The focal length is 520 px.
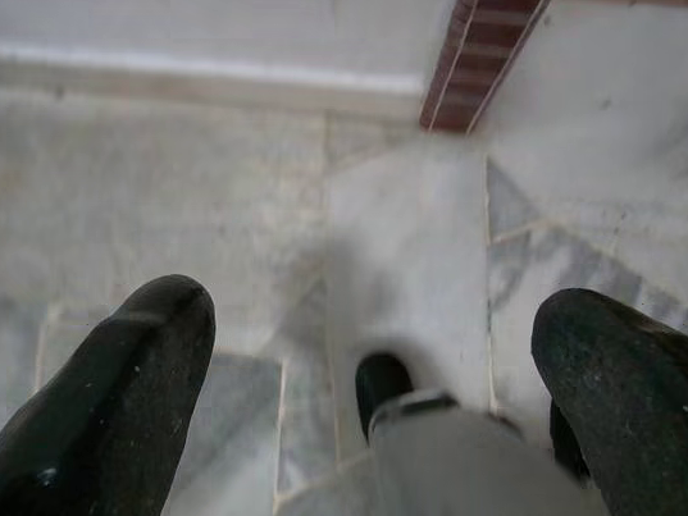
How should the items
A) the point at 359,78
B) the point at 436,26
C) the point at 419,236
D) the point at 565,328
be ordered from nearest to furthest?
the point at 565,328
the point at 436,26
the point at 359,78
the point at 419,236

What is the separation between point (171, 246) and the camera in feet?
2.274

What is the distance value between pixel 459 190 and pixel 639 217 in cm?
24.1

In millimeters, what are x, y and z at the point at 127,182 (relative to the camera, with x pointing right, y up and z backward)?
(-295, 103, -706)

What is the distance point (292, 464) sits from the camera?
652 millimetres

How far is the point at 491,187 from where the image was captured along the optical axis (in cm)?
69.4

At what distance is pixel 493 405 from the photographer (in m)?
0.661

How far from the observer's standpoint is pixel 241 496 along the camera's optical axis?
0.648 m

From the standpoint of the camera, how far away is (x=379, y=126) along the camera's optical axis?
2.317 feet

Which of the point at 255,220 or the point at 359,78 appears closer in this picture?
the point at 359,78

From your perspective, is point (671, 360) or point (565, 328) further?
point (565, 328)

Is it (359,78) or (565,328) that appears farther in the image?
(359,78)

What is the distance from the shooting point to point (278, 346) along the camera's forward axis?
673 mm

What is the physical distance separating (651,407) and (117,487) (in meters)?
0.069

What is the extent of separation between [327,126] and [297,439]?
1.355 ft

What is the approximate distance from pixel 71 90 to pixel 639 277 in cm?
80.4

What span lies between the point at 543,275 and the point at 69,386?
2.243 ft

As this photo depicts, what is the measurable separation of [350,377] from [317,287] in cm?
12.3

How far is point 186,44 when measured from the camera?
58.4cm

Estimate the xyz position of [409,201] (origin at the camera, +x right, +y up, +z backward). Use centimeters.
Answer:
(8.6, 7.5, -69.4)

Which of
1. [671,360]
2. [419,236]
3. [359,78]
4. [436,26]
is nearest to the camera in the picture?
[671,360]

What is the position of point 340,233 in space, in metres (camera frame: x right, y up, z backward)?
(-0.006, 0.032, -0.691)

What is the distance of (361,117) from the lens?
70.4cm
